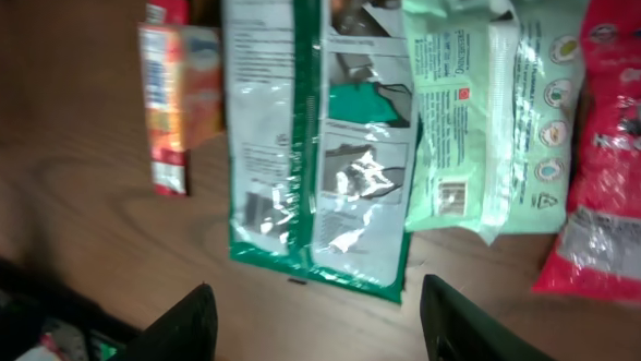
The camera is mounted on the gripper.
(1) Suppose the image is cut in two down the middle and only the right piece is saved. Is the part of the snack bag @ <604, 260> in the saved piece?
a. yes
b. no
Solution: a
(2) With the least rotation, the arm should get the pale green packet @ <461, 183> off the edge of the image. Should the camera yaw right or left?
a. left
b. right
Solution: a
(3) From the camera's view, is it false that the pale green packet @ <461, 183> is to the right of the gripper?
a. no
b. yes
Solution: a
